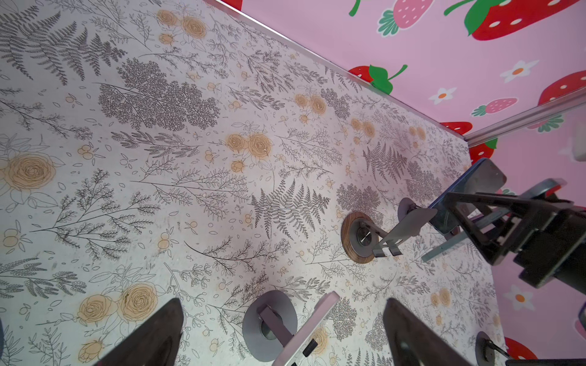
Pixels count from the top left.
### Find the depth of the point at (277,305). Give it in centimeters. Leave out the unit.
31.6

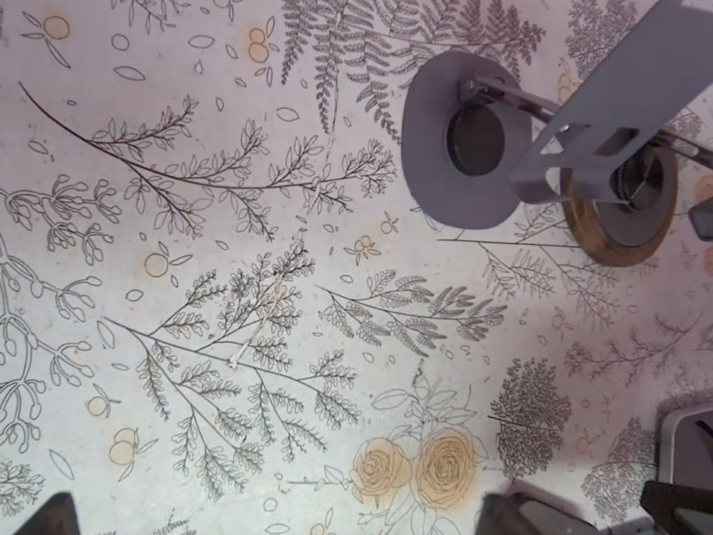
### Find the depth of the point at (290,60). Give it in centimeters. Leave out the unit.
21.2

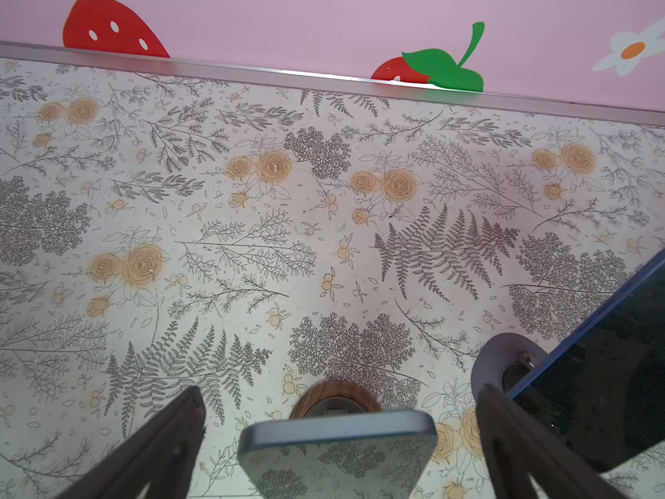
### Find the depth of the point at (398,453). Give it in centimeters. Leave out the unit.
10.1

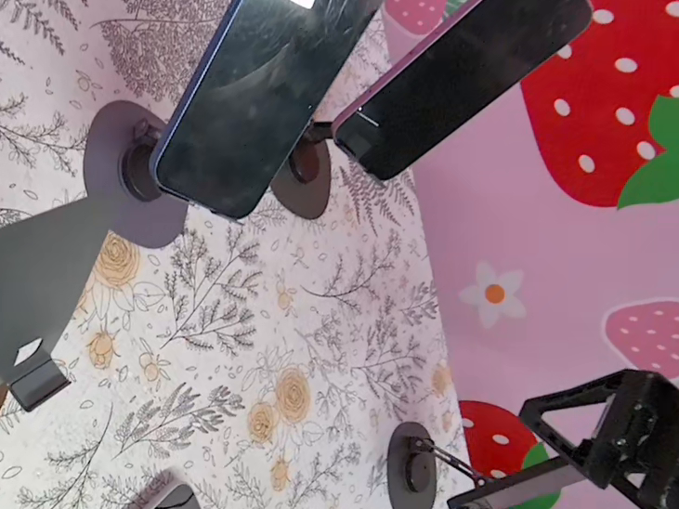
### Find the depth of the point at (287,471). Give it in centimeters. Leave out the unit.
45.1

